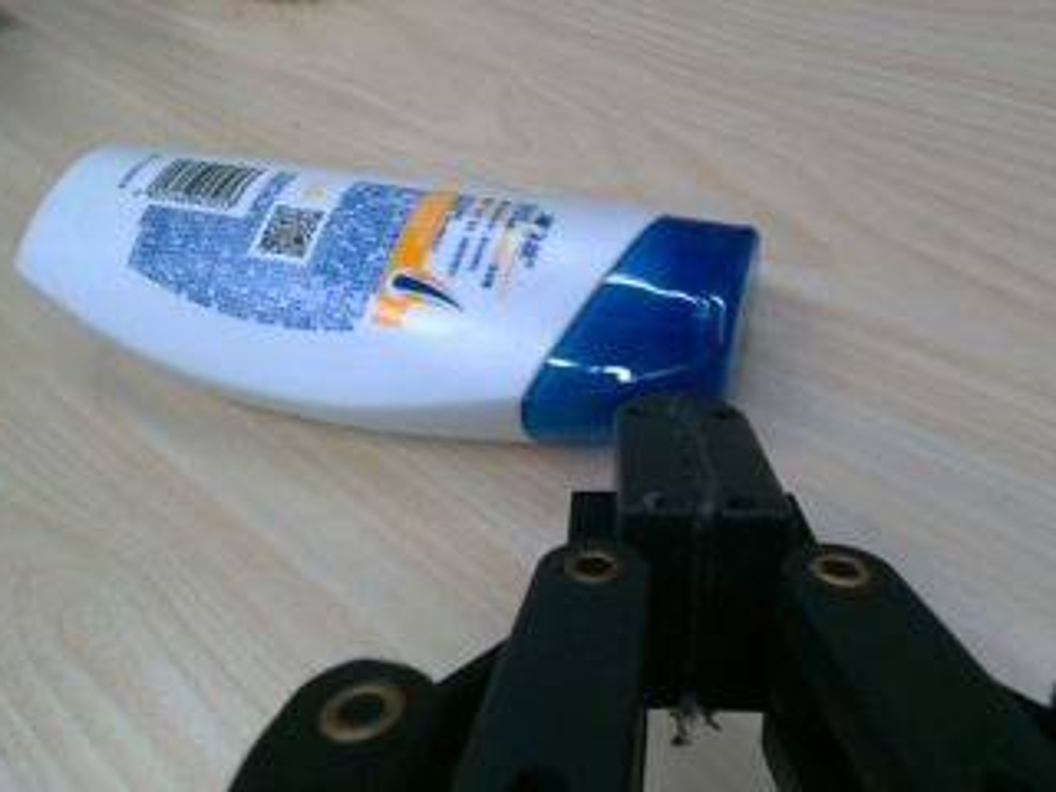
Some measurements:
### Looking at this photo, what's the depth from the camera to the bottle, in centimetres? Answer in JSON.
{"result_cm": 15}

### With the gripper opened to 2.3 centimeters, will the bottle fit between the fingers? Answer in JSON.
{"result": false}

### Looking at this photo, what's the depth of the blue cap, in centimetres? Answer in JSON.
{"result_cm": 14}

